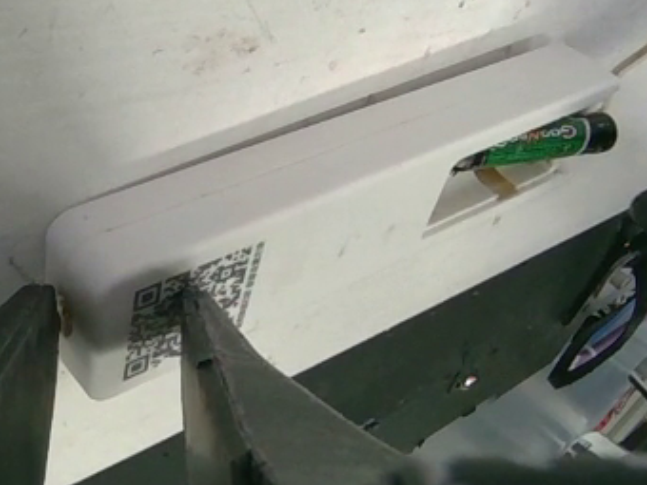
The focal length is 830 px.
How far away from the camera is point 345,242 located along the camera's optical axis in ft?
0.577

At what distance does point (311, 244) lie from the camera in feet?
0.546

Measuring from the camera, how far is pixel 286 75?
0.160 metres

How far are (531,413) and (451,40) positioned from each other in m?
0.461

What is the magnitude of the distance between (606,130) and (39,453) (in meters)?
0.160

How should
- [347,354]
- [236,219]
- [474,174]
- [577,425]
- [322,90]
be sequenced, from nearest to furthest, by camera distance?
[236,219]
[322,90]
[474,174]
[347,354]
[577,425]

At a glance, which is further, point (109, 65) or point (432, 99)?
point (432, 99)

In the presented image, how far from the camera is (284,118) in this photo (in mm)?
168

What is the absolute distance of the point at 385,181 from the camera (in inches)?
6.69

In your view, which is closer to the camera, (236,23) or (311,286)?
(236,23)

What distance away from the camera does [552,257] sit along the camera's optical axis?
1.247ft

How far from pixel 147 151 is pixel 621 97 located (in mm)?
210

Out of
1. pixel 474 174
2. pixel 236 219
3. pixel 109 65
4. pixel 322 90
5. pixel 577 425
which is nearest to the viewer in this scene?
pixel 109 65

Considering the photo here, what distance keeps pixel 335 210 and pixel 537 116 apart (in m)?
0.062

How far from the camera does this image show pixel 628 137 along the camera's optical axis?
34.2 cm

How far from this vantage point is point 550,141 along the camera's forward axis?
209 mm

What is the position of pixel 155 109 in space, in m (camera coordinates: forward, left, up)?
(0.140, 0.029, 0.023)

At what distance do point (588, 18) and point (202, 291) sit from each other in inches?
6.10

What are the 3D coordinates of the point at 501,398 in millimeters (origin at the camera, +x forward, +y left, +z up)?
(511, -99, -90)

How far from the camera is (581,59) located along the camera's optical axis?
8.64 inches

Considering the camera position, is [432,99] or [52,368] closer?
[52,368]

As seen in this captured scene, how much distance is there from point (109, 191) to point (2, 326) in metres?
0.039

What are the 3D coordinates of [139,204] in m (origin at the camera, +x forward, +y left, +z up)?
(0.143, 0.032, 0.007)
